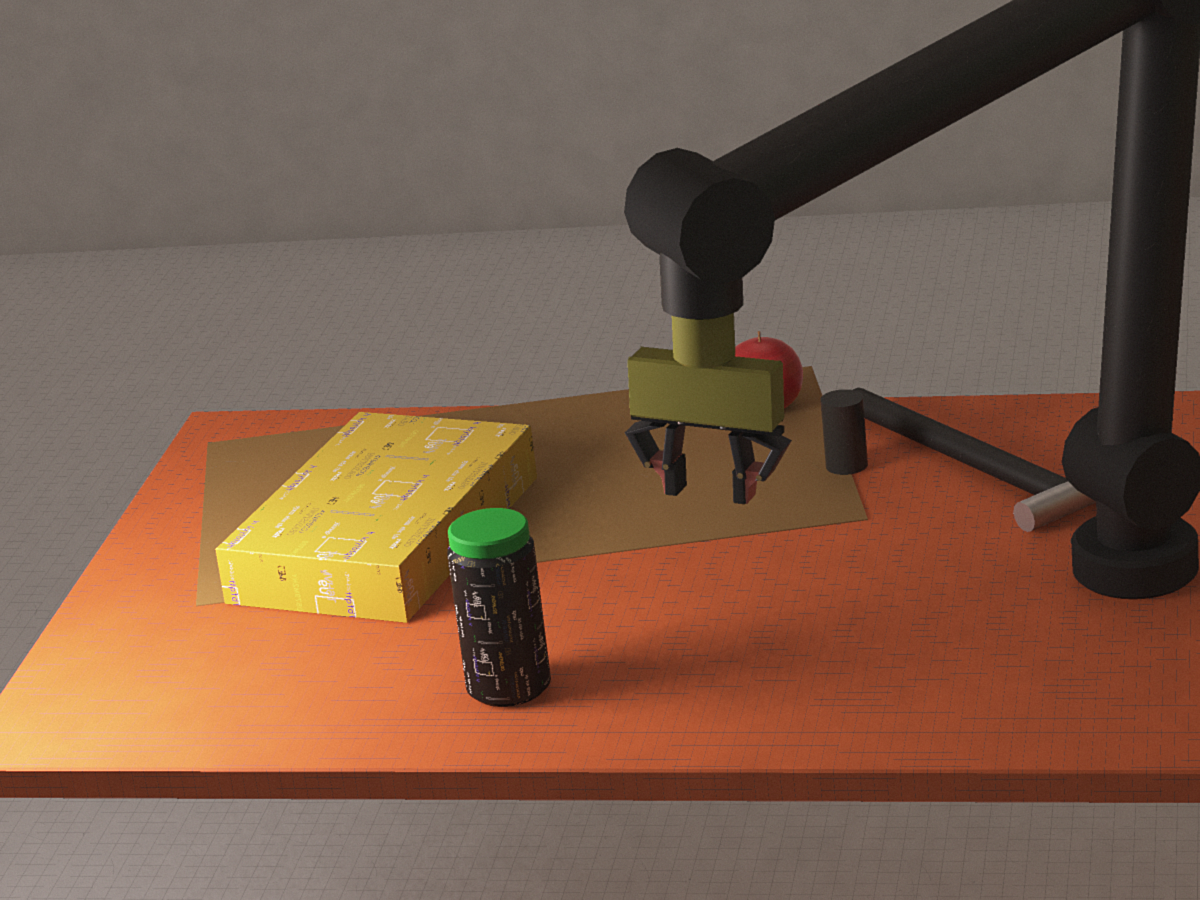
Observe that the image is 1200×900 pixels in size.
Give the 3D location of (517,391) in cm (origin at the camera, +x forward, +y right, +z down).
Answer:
(473.6, -12.3, -8.7)

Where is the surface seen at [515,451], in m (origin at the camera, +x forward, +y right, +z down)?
(2.867, -0.076, 0.001)

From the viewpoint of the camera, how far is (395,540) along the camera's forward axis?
2.707 meters

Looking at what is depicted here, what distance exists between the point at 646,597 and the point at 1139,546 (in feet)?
1.358

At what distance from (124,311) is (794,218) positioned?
111.3 cm

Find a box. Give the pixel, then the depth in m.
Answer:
(374,516), 2.753 m

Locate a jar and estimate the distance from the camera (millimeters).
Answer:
[498,607], 2496 millimeters

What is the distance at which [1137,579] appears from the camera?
2.583 m

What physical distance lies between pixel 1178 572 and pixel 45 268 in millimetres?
3182

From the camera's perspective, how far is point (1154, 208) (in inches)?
97.76

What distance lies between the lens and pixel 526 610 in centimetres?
250.8

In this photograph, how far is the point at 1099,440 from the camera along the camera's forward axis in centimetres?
258.0

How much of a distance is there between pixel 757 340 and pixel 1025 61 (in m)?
0.655

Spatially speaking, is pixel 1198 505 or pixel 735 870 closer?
pixel 1198 505

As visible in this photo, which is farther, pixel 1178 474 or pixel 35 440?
pixel 35 440

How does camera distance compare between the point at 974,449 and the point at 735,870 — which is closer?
the point at 974,449

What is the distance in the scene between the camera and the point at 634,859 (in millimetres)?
3534

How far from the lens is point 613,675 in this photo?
8.429 ft

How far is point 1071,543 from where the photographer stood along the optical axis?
2628 mm
